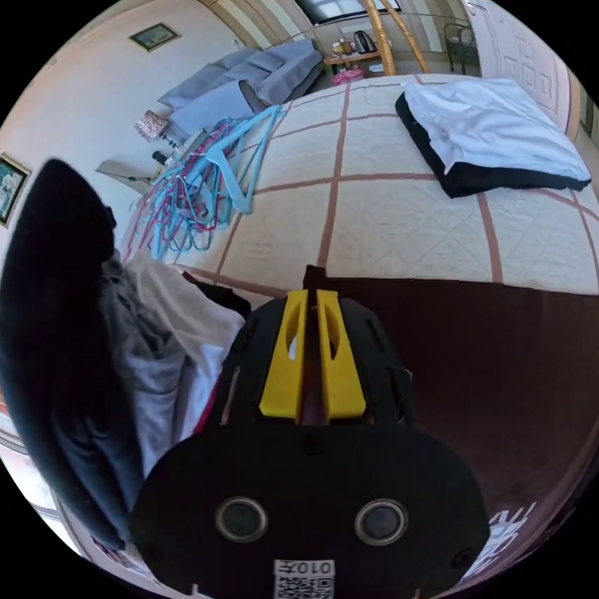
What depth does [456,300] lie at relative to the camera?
0.14m

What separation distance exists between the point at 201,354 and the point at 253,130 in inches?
25.27

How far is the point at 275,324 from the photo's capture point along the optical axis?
9.6 cm

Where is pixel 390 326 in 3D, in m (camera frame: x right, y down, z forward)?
(0.086, 0.026, 0.173)

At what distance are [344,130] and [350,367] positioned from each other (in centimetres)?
40.2

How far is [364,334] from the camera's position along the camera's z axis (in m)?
0.09

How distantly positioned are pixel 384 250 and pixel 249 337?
173 millimetres

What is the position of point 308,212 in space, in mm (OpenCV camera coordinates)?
(12, -121, 260)

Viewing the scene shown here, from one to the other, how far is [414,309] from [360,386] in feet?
0.42

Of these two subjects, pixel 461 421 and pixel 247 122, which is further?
pixel 247 122

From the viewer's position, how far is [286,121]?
1.262 ft

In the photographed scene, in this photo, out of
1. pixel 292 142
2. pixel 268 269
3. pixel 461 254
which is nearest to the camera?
pixel 461 254

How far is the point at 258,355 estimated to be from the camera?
0.08 m

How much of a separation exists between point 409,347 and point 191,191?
0.51 m

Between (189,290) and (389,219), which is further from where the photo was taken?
(389,219)

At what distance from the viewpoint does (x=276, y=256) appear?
265 millimetres

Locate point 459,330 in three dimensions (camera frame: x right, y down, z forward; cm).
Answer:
(14.4, 2.8, 14.0)

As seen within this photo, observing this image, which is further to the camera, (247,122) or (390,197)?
(247,122)

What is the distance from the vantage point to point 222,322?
12.3 cm

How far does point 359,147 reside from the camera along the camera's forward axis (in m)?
0.25

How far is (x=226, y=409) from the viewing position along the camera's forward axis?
0.06m

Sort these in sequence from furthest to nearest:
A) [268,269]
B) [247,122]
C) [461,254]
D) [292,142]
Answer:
[247,122], [292,142], [268,269], [461,254]

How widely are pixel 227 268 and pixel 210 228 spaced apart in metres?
0.10
